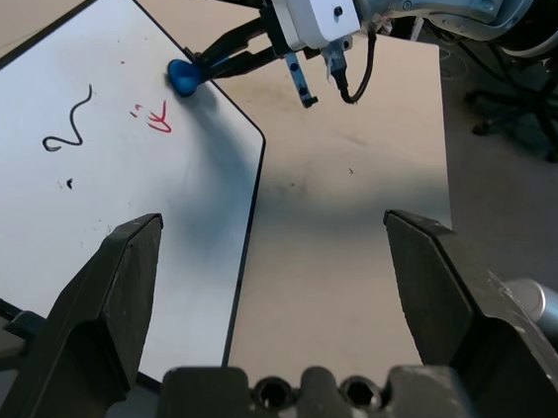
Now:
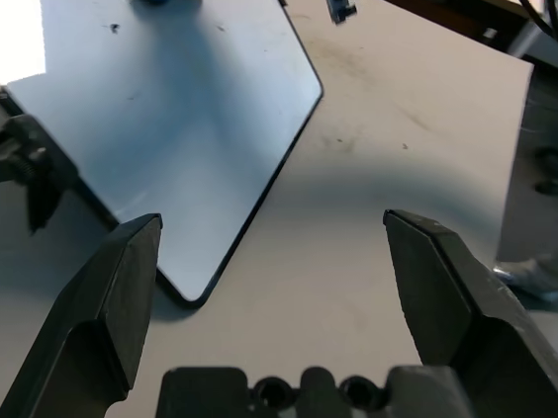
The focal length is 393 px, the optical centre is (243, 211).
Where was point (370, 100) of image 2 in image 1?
[308, 131]
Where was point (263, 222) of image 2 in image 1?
[249, 294]
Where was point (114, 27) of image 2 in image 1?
[69, 182]
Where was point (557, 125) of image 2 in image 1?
[476, 68]
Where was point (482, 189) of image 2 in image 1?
[427, 191]
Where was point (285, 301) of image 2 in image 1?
[289, 366]
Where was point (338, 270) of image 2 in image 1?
[326, 318]
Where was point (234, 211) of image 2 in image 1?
[221, 296]
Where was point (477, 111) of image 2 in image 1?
[403, 111]
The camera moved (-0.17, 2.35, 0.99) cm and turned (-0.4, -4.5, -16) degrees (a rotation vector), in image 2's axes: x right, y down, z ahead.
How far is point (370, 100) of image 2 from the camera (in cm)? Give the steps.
Same point in image 1: (308, 131)
Lens distortion: small
Without the rotation = (308, 131) rotated by (0.4, 4.5, 16) degrees = (360, 152)
Disparity in y = 152 - 100 = 52 px
Pixels from centre = 152 - 211 = -59 px
Depth = (focal length * move down - pixels from centre * move ahead) / disparity = (393 * 2.35 - (-59) * 0.99) / 52 = (923.55 - (-58.41)) / 52 = 981.96 / 52 = 18.9 cm
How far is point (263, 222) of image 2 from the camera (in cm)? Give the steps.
Same point in image 1: (249, 294)
Lens distortion: small
Without the rotation = (249, 294) rotated by (0.4, 4.5, 16) degrees = (257, 294)
Disparity in y = 294 - 222 = 72 px
Pixels from centre = 294 - 211 = 83 px
Depth = (focal length * move down - pixels from centre * move ahead) / disparity = (393 * 2.35 - 83 * 0.99) / 72 = (923.55 - 82.17) / 72 = 841.38 / 72 = 11.7 cm
